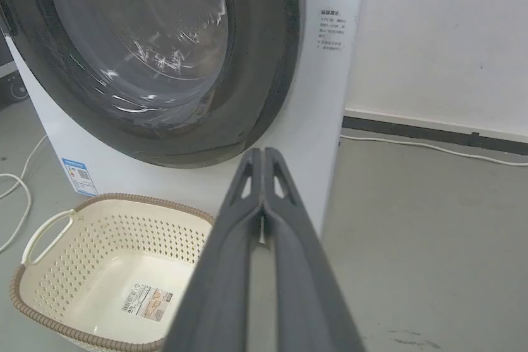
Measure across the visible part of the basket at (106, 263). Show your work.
True size ~ 25.3 cm
Edge pixels: (74, 342), (135, 196)
Apparent size = sqrt((135 - 74)**2 + (342 - 196)**2) = 158 px
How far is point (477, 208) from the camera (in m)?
0.742
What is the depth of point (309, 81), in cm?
40.7
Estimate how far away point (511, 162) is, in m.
0.867
